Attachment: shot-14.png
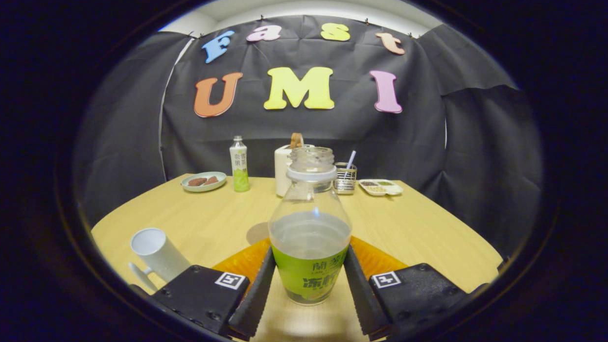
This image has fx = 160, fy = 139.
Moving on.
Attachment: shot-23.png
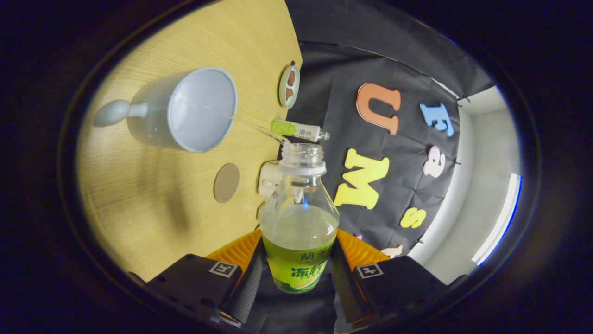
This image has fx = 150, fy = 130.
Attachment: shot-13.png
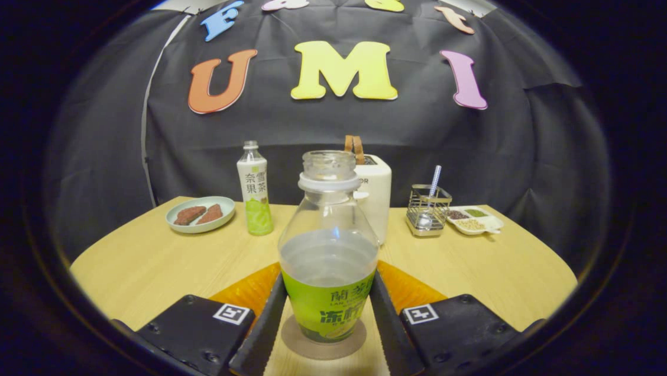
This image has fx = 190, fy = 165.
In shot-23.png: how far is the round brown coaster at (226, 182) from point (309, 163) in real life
34.4cm
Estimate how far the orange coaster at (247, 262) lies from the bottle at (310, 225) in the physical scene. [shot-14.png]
5.8cm
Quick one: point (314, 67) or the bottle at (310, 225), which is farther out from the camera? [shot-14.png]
point (314, 67)
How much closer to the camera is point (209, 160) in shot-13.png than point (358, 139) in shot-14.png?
13.7cm
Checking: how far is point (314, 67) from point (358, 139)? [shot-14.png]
50.8cm
